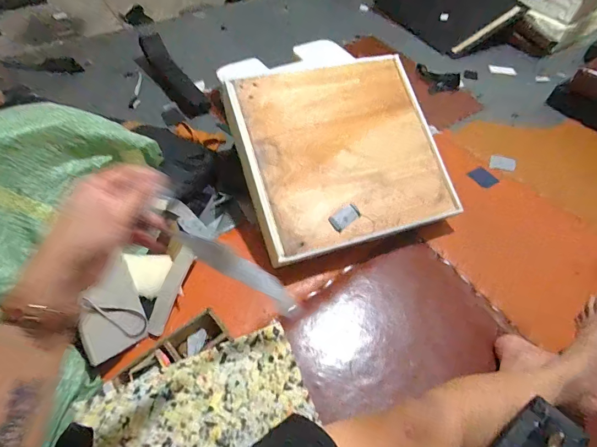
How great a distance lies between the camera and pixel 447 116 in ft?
4.651

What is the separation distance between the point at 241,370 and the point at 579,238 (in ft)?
3.412

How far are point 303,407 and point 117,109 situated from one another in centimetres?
116.8

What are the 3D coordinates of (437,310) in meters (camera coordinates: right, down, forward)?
(0.336, 0.210, 0.839)

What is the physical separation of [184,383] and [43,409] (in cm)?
32.0

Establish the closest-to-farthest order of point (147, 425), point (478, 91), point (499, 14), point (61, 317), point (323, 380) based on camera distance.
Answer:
point (61, 317) < point (147, 425) < point (323, 380) < point (478, 91) < point (499, 14)

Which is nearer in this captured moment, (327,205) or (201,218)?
(327,205)

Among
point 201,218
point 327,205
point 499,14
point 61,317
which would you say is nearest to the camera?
point 61,317

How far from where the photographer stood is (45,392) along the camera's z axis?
0.309 meters

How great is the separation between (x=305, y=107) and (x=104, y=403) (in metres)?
0.798

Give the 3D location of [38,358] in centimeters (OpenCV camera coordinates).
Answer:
(-21.9, 11.3, 29.2)

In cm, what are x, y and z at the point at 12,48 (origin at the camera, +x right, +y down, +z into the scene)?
(-136.0, -83.1, 164.9)

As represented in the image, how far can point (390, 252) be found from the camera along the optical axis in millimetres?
961

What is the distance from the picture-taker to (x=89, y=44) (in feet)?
5.794

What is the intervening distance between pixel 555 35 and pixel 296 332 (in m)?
1.895

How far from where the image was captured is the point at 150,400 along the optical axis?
0.587m

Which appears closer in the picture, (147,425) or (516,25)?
(147,425)

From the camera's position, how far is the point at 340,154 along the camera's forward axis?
0.929 m

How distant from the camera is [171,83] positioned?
4.544 feet

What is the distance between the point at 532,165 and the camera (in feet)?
3.790

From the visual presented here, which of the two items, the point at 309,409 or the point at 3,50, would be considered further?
the point at 3,50

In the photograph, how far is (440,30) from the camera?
5.973ft

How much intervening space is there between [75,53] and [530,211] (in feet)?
7.170
